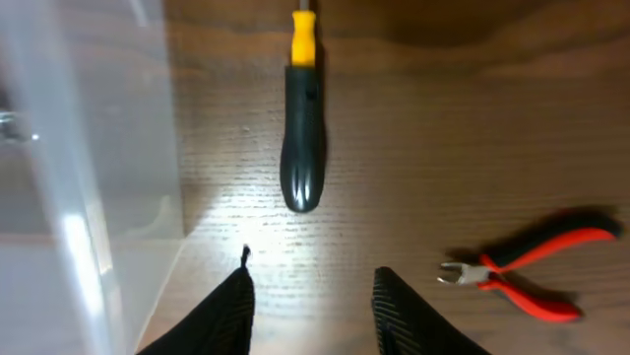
The spot at pixel column 302, row 118 closer than 0.3 m to the lens?
yes
Is the spot at pixel column 363, row 44 nearer to the point the photo was taken from than the spot at pixel column 401, row 190?
yes
Of the two, the spot at pixel column 220, row 109 and the spot at pixel column 165, row 277, which one is farther back?
the spot at pixel column 165, row 277
Estimate the camera's range to the container wall at column 89, row 177. No need to be exact.
roughly 0.18 m
